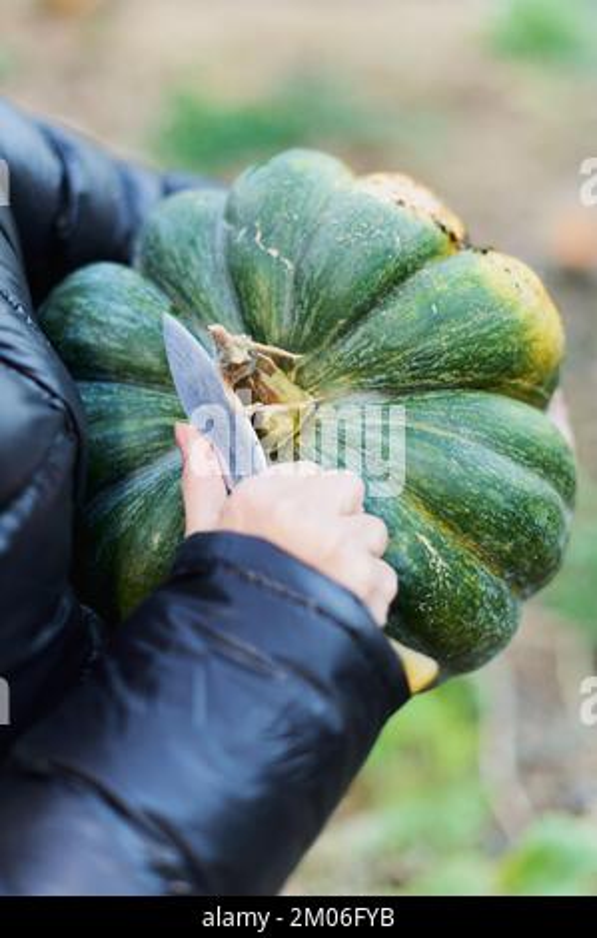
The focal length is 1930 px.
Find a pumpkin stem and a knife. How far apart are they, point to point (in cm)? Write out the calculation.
Pumpkin stem: pixel (262, 384), depth ≈ 90.1 cm
Knife: pixel (242, 446), depth ≈ 84.3 cm
Gap in the image plane ≈ 3.1 cm
Depth gap = 90.1 − 84.3 = 5.8 cm
Straight-line distance = √(gap in the image plane² + depth gap²) = √(3.1² + 5.8²) = 6.6 cm
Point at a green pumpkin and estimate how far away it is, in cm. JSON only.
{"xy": [350, 354], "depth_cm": 92.2}
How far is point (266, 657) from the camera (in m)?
0.783
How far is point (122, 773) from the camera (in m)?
0.767
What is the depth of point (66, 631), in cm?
83.9
